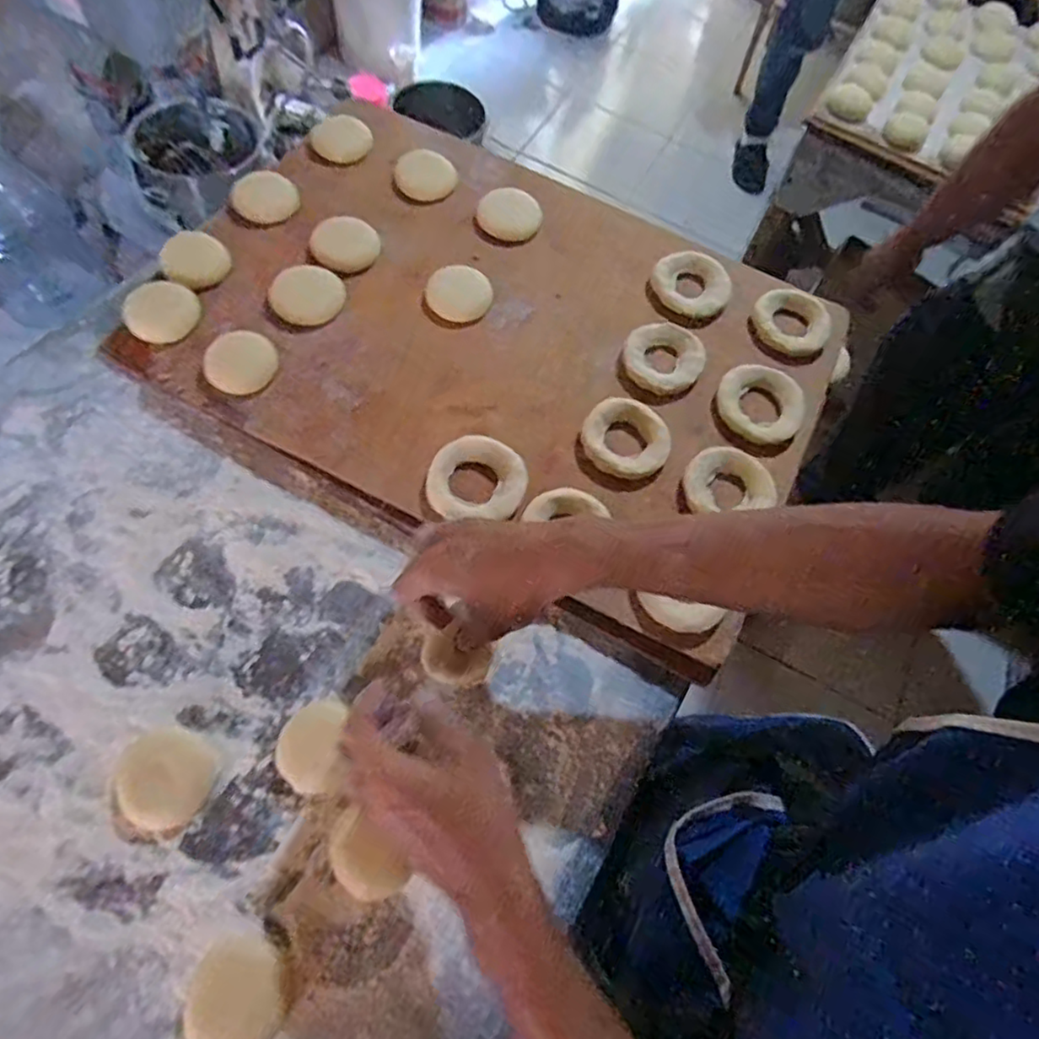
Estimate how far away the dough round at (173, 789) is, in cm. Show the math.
Edges: (164, 727), (164, 837)
True size ≈ 7.2 cm
Size in pixels = 837 − 727 = 110 px
Focal length ≈ 650 px
Distance = focal length × true size ÷ size in pixels = 650 × 7.2 ÷ 110 = 42.5 cm
